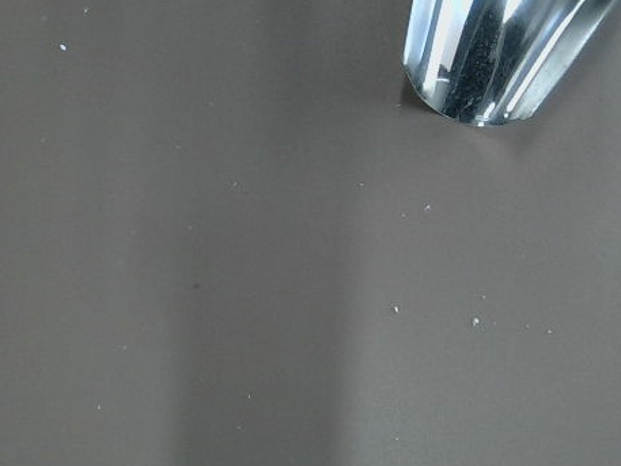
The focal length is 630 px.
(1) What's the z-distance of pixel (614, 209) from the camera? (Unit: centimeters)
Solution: 30.4 cm.
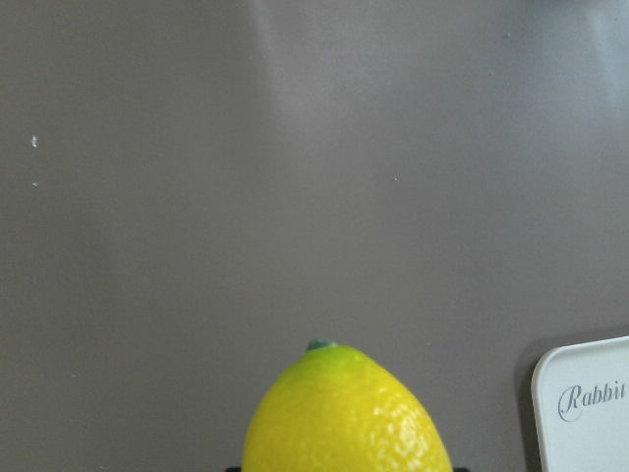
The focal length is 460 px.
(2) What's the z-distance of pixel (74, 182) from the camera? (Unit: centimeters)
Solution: 29.8 cm.
